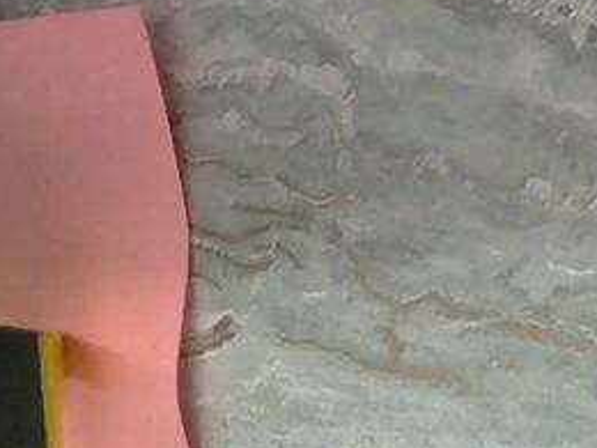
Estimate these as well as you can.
Question: How far back from the lens is point 315,35? Use centimetres.
Answer: 19.3

Question: What's the camera's distance to point 164,258? Use centimetres.
Answer: 23.1

Question: What is the depth value of point 63,212? Use centimetres.
Answer: 24.9

Question: how far apart point 63,212 and point 67,304
Use centimetres.
Answer: 2.6

Question: How far off is point 384,435 from whoever took this picture? Use centimetres.
Answer: 20.4

Question: Guess how far point 67,304 is from the lens. Use centimetres.
Answer: 25.5

Question: How far would I have to move to get from point 531,426 to point 164,258 in a straight line? Use centimetres.
Answer: 9.7

Question: Work out how far point 531,426 is from the camera's viewpoint. Use centimetres.
Answer: 18.4

